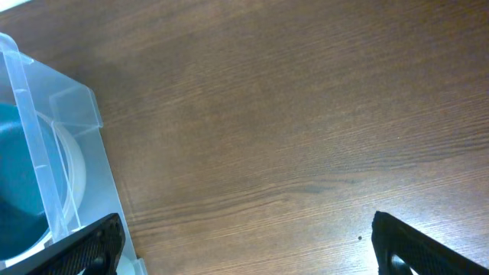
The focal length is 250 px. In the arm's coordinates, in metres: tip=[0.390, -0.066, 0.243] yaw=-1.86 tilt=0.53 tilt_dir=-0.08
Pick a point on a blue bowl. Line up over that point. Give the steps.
Blue bowl: at (23, 217)
Spot straight below the gripper: (264, 178)
Offset right in the image ≈ -0.350 m
Offset up in the image ≈ -0.062 m
Image right, in the arm's axes = (cos(yaw), sin(yaw)) = (cos(-1.86), sin(-1.86)) = (-0.285, -0.958)
Image up, in the arm's axes = (-sin(yaw), cos(yaw)) = (0.958, -0.285)
Move = offset right * image right + offset up * image up = -0.350 * (-0.285, -0.958) + (-0.062) * (0.958, -0.285) = (0.040, 0.353) m
Goal = tip + move = (0.390, -0.066) + (0.040, 0.353) = (0.430, 0.287) m
Distance to move = sqrt(0.040^2 + 0.353^2) = 0.355 m
Lined up before moving (within 0.02 m)? 0.355 >= 0.02, so no
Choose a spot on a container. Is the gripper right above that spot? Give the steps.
Container: at (53, 101)
Spot straight below the gripper: (264, 178)
Offset right in the image ≈ -0.255 m
Offset up in the image ≈ 0.093 m
Image right, in the arm's axes = (cos(yaw), sin(yaw)) = (cos(-1.86), sin(-1.86)) = (-0.285, -0.958)
Image up, in the arm's axes = (-sin(yaw), cos(yaw)) = (0.958, -0.285)
Move = offset right * image right + offset up * image up = -0.255 * (-0.285, -0.958) + 0.093 * (0.958, -0.285) = (0.162, 0.218) m
Goal = tip + move = (0.390, -0.066) + (0.162, 0.218) = (0.552, 0.152) m
Distance to move = sqrt(0.162^2 + 0.218^2) = 0.272 m
Lined up (within 0.02 m)? 0.272 >= 0.02, so no
